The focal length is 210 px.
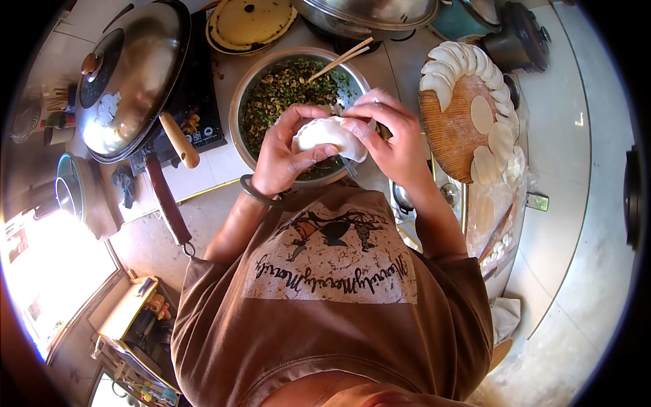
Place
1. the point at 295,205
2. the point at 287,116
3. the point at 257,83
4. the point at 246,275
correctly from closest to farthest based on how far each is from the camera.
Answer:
the point at 246,275 < the point at 287,116 < the point at 295,205 < the point at 257,83

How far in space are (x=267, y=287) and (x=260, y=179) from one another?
0.132 meters

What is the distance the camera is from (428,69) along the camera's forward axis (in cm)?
35.4

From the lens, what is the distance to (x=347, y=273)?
0.203m

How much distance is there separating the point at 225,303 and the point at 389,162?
23.9cm

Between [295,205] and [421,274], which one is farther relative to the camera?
[295,205]

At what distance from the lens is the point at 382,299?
184mm

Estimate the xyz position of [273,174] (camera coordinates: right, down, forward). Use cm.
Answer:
(-6.0, -3.1, 24.5)

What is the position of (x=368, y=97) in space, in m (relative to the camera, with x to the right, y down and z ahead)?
(0.052, -0.120, 0.217)

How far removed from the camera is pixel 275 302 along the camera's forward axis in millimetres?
180

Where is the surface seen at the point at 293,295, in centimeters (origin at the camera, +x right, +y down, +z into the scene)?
(-2.9, 9.2, 18.5)

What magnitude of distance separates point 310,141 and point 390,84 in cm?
42.8

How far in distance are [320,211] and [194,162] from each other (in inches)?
7.60

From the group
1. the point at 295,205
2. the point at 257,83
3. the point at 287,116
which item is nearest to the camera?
the point at 287,116

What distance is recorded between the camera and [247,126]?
0.419m

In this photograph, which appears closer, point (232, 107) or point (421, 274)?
point (421, 274)

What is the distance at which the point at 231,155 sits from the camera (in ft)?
1.630

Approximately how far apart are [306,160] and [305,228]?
8.7 centimetres

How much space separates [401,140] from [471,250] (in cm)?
81.3

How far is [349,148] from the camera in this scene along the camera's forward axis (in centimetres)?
24.4

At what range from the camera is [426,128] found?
1.342ft

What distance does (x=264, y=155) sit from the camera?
0.808 feet
